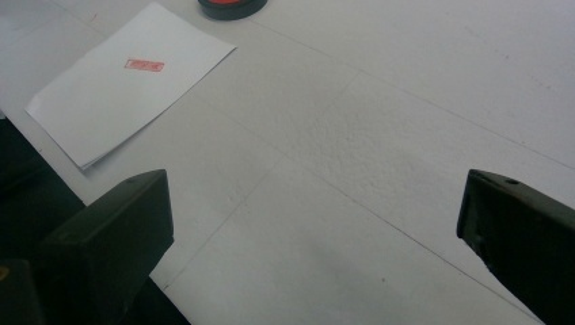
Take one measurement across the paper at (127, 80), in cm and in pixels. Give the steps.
Real span ~ 14.9 cm
Edge pixels: (53, 139), (195, 27)
Span in pixels = sqrt((195 - 53)**2 + (139 - 27)**2) = 181 px
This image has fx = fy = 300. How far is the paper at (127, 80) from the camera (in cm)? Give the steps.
Depth = focal length * real span / span in pixels = 300 * 14.9 / 181 = 24.7 cm
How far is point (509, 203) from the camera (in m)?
0.07
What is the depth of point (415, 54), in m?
0.23
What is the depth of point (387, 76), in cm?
22.1
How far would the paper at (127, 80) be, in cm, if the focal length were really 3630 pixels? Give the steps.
Depth = focal length * real span / span in pixels = 3630 * 14.9 / 181 = 298.8 cm
